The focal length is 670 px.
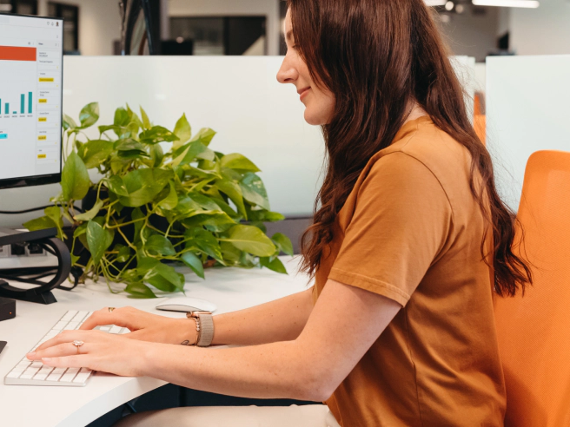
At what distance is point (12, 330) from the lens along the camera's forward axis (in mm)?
1085

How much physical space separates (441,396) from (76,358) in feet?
1.58

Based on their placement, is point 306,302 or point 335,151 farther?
point 306,302

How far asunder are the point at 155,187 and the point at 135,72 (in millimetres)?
473

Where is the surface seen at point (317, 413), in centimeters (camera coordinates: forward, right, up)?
(109, 5, -32)

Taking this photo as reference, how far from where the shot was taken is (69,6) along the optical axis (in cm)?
911

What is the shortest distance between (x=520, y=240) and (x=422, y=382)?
29 centimetres

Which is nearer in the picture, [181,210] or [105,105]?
[181,210]

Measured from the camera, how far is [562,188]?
3.19ft

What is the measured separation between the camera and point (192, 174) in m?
1.49

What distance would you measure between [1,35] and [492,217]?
929 mm

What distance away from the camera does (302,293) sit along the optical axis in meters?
1.15

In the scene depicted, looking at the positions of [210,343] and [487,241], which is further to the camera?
[210,343]

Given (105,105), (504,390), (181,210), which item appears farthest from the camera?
(105,105)

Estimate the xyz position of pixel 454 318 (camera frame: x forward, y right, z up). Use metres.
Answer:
(0.87, 0.21, -0.13)

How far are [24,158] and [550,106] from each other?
1.35 meters

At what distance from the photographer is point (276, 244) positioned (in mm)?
1531

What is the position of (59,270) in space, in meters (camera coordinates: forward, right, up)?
(1.27, -0.44, -0.11)

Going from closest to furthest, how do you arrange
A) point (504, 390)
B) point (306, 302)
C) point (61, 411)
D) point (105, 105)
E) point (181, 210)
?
point (61, 411)
point (504, 390)
point (306, 302)
point (181, 210)
point (105, 105)

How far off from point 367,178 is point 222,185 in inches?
27.3

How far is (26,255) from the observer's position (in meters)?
1.46

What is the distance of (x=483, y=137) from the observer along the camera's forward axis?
1568 millimetres

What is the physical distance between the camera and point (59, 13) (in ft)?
29.4
